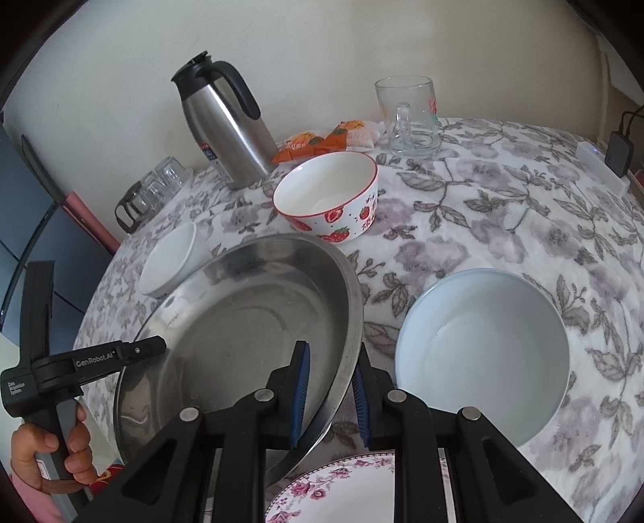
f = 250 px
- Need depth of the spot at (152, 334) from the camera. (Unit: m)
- About 0.200 m from the camera.
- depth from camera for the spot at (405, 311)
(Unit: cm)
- It's 19.9 cm away.
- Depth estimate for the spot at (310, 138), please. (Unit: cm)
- Depth: 36.6 cm.
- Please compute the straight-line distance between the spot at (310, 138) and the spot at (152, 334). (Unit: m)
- 0.369 m or so.
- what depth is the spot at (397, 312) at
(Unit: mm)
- Roughly 201 mm from the viewpoint.
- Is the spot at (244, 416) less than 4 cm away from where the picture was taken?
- no
